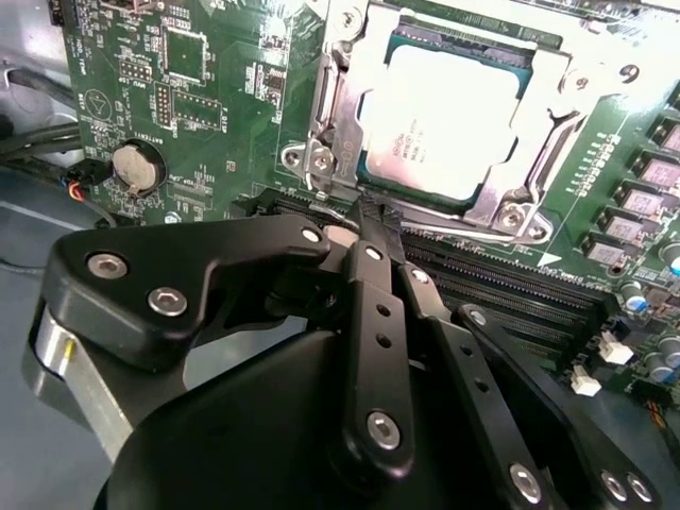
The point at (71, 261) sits 0.068 metres from the camera.
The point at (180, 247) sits 0.084 metres from the camera.
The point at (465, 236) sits 0.159 metres from the camera.
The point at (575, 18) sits 0.114 metres from the camera.
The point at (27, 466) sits 0.120 metres from the camera.
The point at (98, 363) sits 0.066 metres from the camera.
